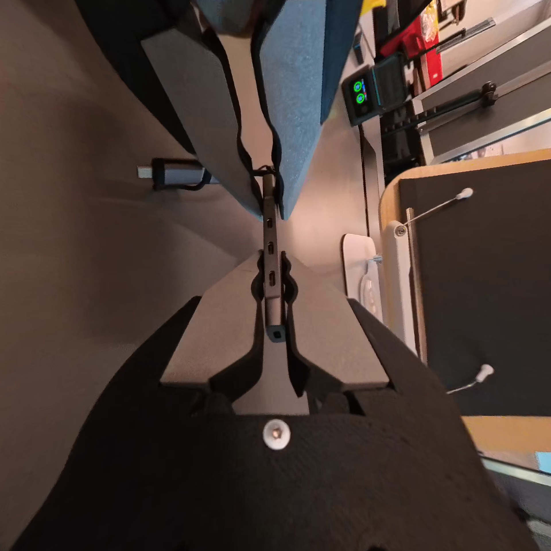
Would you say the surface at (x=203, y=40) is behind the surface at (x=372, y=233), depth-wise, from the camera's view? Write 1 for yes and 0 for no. 0
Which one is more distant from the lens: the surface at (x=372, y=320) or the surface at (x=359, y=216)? surface at (x=359, y=216)
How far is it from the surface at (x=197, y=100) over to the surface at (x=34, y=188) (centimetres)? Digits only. 8.3
